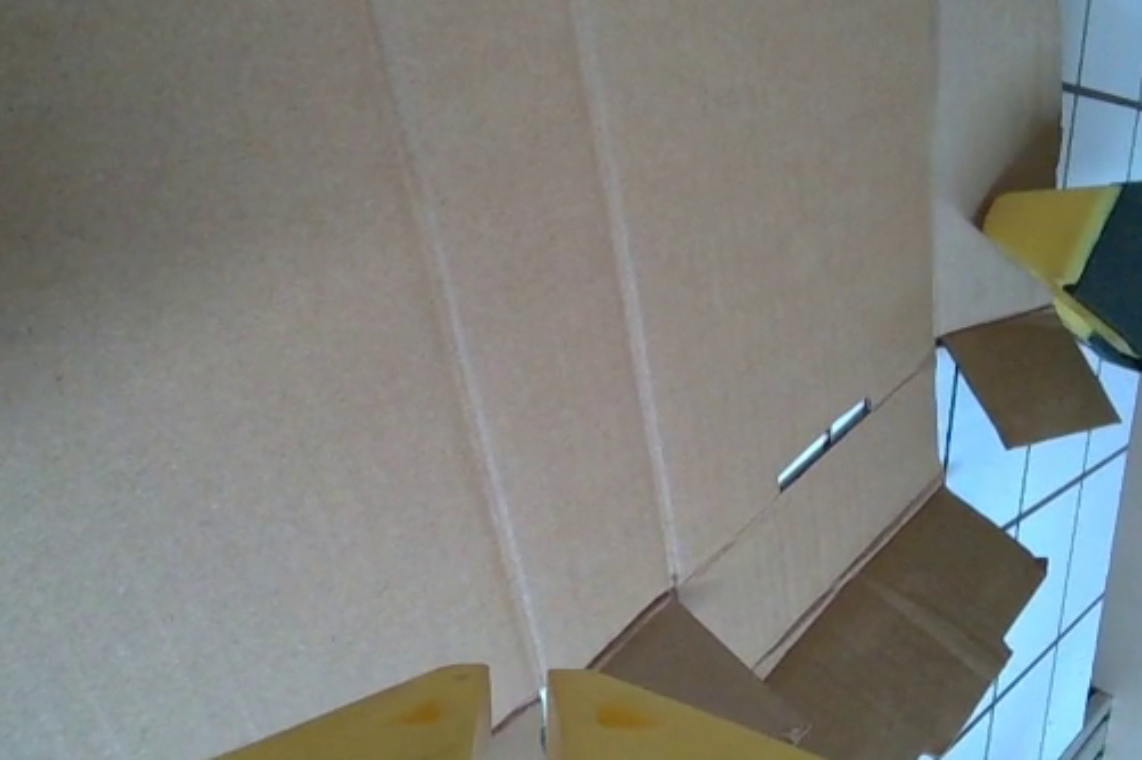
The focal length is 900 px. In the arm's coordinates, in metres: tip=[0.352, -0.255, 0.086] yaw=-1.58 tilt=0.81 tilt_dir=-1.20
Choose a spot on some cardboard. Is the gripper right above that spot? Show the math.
Cardboard: pixel (901, 656)
Spot straight below the gripper: (198, 532)
Offset right in the image: about 0.230 m
Offset up in the image: about -0.096 m
Image right, in the arm's axes = (cos(yaw), sin(yaw)) = (cos(-1.58), sin(-1.58)) = (-0.009, -1.000)
Image up, in the arm's axes = (-sin(yaw), cos(yaw)) = (1.000, -0.009)
Move = offset right * image right + offset up * image up = 0.230 * (-0.009, -1.000) + (-0.096) * (1.000, -0.009) = (-0.098, -0.229) m
Target = tip + move = (0.352, -0.255) + (-0.098, -0.229) = (0.254, -0.484) m
Distance to move = sqrt((-0.098)^2 + (-0.229)^2) = 0.249 m
Lined up (within 0.02 m)? 0.249 >= 0.02, so no
